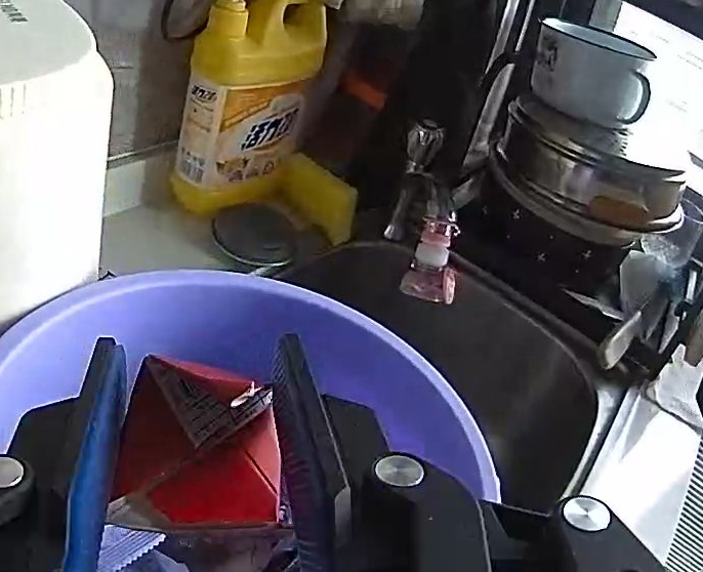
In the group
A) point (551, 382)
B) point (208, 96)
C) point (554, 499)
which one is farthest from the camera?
point (551, 382)

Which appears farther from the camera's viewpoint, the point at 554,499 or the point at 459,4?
the point at 459,4

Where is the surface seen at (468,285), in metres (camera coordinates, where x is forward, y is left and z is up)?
(0.657, -0.124, -0.001)

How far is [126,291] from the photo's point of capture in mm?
249

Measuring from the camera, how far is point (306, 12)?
549 millimetres

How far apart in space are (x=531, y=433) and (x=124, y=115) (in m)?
0.474

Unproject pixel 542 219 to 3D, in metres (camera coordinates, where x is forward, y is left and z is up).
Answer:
(0.623, -0.197, 0.061)

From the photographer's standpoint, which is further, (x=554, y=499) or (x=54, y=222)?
(x=554, y=499)

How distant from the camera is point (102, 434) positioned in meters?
0.095

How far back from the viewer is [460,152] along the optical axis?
689 mm

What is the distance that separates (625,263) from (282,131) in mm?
433

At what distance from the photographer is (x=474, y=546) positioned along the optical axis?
0.238 ft

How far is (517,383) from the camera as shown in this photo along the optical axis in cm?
64.9

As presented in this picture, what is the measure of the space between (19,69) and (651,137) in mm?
628

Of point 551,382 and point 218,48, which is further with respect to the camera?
point 551,382

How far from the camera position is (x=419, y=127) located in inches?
23.60

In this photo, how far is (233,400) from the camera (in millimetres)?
125

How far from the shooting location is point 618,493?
471 millimetres

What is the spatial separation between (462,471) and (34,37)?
238 millimetres

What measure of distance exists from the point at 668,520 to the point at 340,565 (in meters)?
0.507

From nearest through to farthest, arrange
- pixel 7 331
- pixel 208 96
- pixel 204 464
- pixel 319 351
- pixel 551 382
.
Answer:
pixel 204 464 → pixel 7 331 → pixel 319 351 → pixel 208 96 → pixel 551 382

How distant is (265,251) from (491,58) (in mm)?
332

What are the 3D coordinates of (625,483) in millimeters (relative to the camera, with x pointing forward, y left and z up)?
(483, -239, -169)
